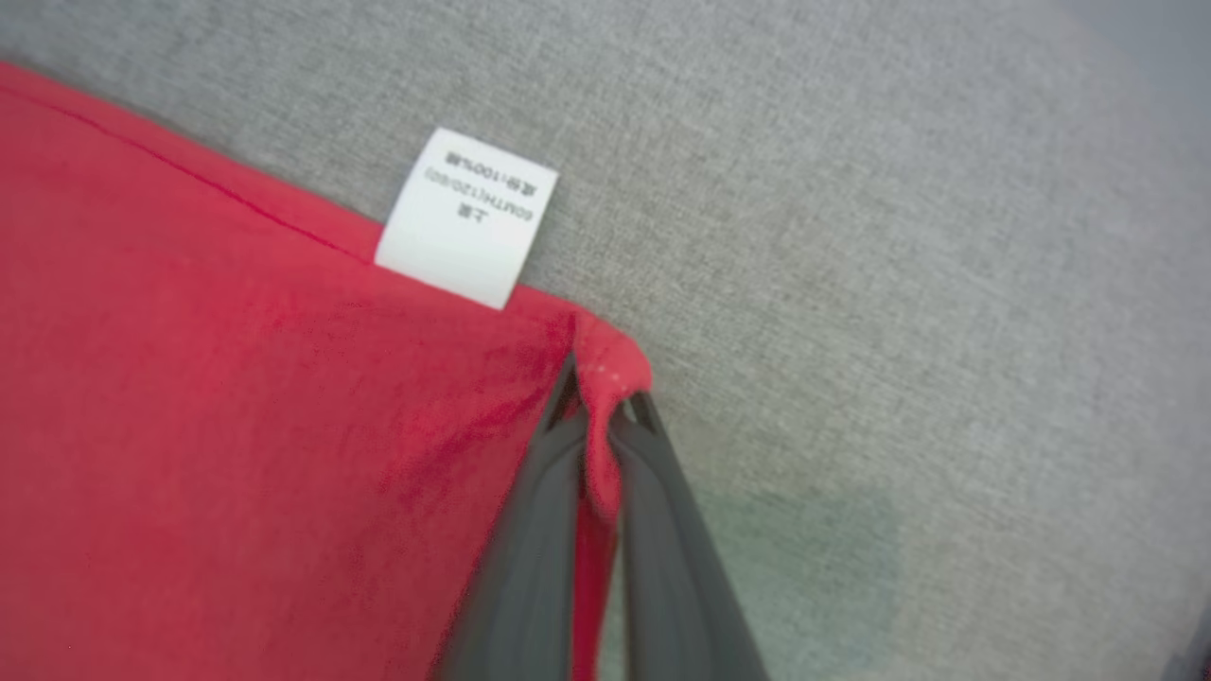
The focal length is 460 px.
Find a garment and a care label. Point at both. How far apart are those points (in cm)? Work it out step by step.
Garment: pixel (271, 405), depth: about 8.5 cm
Care label: pixel (473, 200), depth: about 9.0 cm
Difference in the image plane: about 5.4 cm
Depth difference = 9.0 - 8.5 = 0.5 cm
Distance = sqrt(difference in the image plane^2 + depth difference^2) = sqrt(5.4^2 + 0.5^2) = 5.4 cm
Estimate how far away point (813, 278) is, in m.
0.104
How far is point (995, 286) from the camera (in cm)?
11.2
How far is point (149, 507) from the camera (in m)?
0.081
